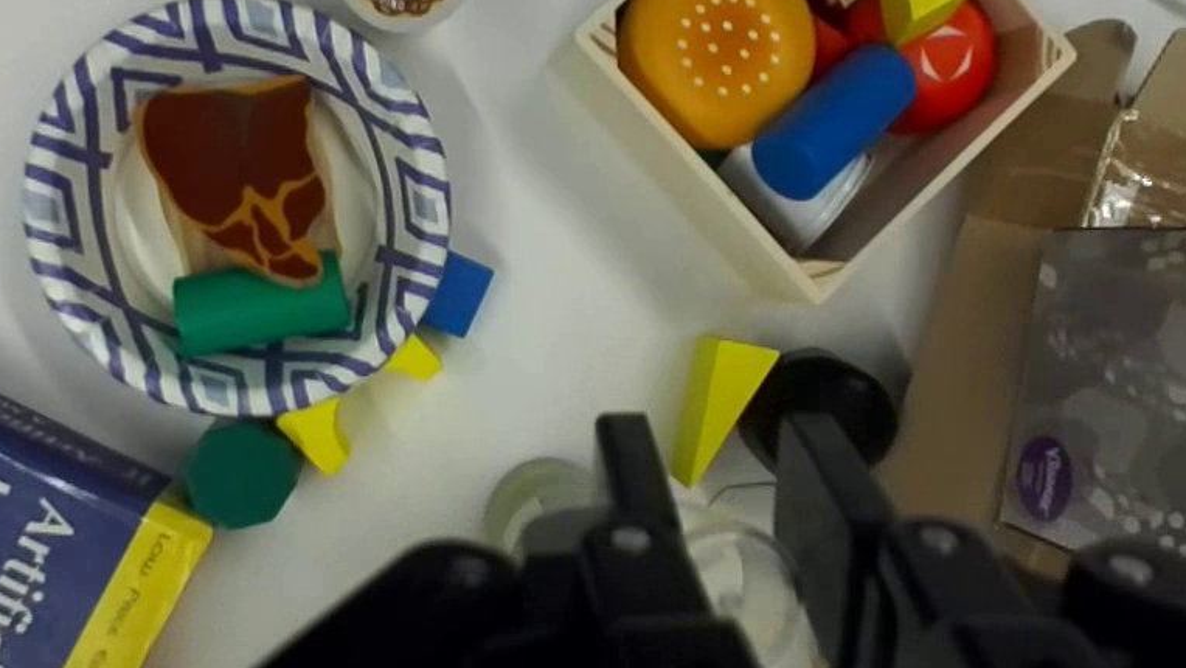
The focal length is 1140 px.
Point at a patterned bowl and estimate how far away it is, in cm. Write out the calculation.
Pixel: (218, 39)
Endpoints: (24, 205), (449, 205)
Size in the image = 449 − 24 = 425 px
True size ≈ 14.9 cm
Distance from the camera = focal length × true size / size in the image = 1140 × 14.9 / 425 = 40.0 cm
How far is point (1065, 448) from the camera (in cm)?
40.3
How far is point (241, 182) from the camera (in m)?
0.410
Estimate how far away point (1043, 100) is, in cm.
44.8
